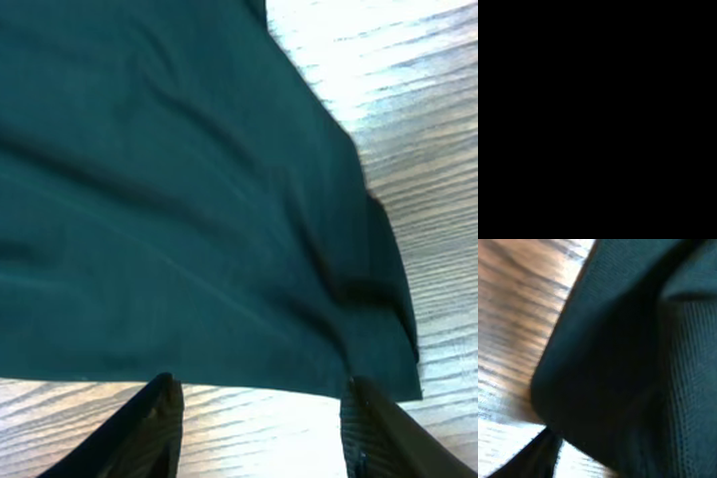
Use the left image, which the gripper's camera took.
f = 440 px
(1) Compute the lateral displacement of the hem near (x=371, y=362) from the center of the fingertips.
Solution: right by 6.4cm
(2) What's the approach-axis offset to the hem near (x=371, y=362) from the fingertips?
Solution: approx. 12.7cm
